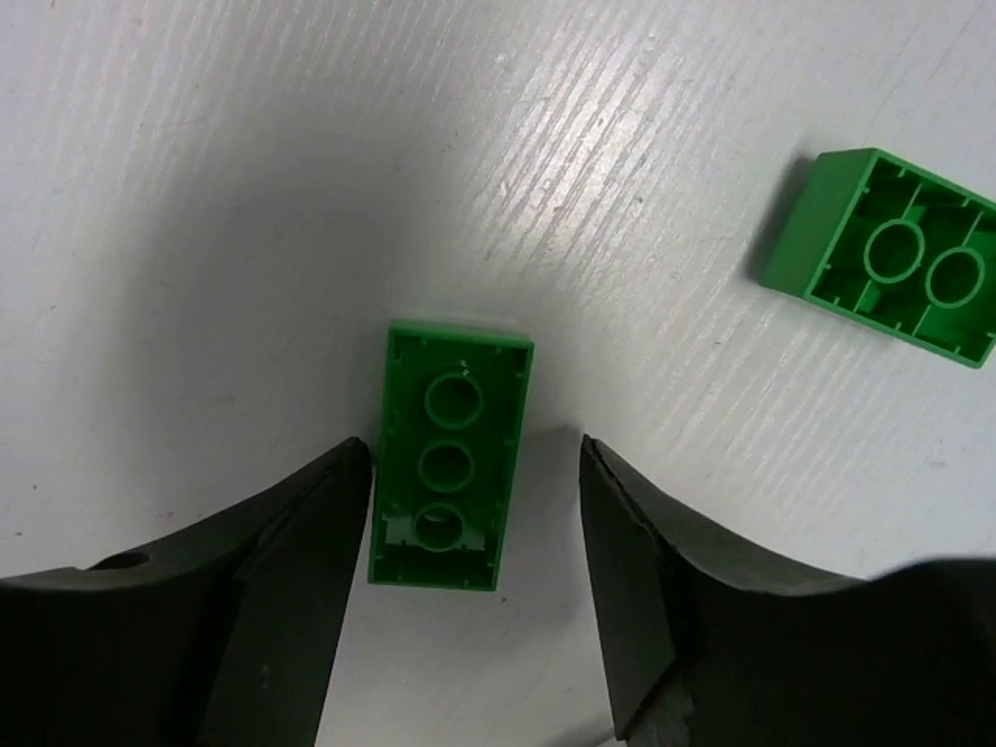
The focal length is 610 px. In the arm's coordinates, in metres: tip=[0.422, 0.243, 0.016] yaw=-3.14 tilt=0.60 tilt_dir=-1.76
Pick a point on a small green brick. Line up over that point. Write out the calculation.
Small green brick: at (450, 515)
Where the gripper would land: (472, 450)
Error right in the picture ≈ -0.006 m
Error up in the picture ≈ -0.012 m
Picture right, in the arm's axes = (cos(yaw), sin(yaw)) = (cos(-3.14), sin(-3.14)) = (-1.000, -0.002)
Picture up, in the arm's axes = (-sin(yaw), cos(yaw)) = (0.002, -1.000)
Move = error right * picture right + error up * picture up = -0.006 * (-1.000, -0.002) + (-0.012) * (0.002, -1.000) = (0.006, 0.012) m
New position = tip + move = (0.422, 0.243) + (0.006, 0.012) = (0.428, 0.255) m
Distance to move = sqrt(0.006^2 + 0.012^2) = 0.013 m
Lined up to begin with (within 0.02 m)? 0.013 < 0.02, so yes
